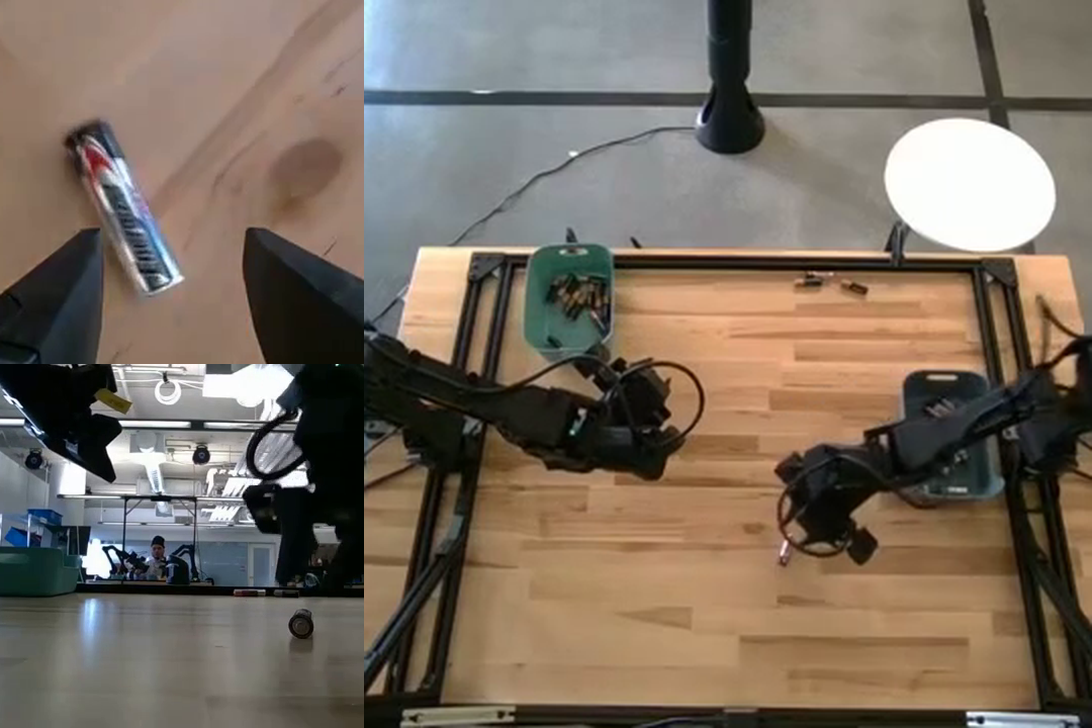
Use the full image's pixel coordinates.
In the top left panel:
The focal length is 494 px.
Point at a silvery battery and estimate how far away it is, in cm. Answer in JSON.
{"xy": [125, 208], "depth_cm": 13.3}
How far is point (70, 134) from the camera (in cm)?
14.5
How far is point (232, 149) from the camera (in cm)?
15.2
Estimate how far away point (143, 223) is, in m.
0.132
